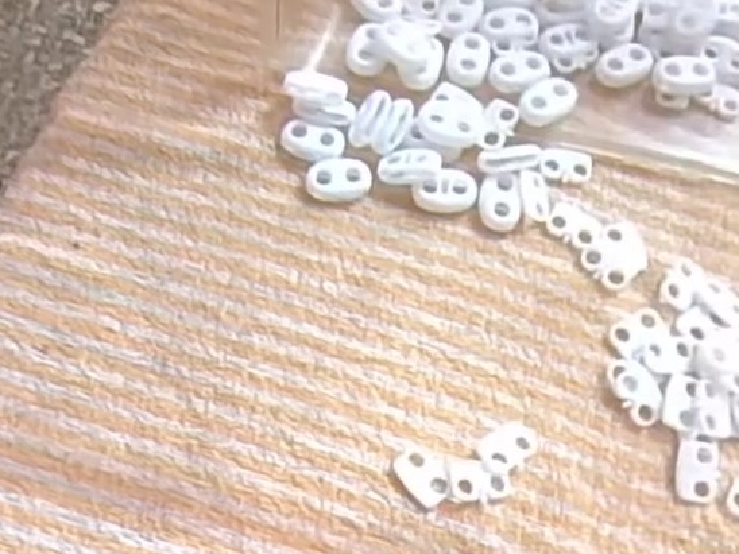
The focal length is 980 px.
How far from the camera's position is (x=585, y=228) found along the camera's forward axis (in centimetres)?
34.0

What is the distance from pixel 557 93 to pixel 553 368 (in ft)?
0.326

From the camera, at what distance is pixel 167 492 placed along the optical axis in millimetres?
299

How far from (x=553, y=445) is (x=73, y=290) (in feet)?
0.538

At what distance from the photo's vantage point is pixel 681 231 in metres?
0.344

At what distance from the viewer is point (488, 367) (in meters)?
0.321

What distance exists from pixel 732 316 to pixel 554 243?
0.063 meters

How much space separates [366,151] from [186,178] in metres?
0.063

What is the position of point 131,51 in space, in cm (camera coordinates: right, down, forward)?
(-8.8, -8.3, 36.4)

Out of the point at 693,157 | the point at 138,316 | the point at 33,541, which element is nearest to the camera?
the point at 33,541

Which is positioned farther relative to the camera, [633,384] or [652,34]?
[652,34]

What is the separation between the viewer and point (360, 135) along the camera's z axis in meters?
0.346

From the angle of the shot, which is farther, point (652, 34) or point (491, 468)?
point (652, 34)

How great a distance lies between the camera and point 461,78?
13.91 inches

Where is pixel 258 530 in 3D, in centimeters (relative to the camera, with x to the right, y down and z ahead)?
(-3.3, 7.6, 29.5)

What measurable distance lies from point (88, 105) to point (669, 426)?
22.8cm

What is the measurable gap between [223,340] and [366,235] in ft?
0.199

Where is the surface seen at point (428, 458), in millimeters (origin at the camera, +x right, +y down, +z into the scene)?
(18, 57, 306)

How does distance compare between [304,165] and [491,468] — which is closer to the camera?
[491,468]

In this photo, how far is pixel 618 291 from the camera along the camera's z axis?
331 mm

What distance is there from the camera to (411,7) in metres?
0.369

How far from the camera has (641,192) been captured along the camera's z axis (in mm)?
351

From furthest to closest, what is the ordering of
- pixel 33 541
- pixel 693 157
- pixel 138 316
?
pixel 693 157
pixel 138 316
pixel 33 541
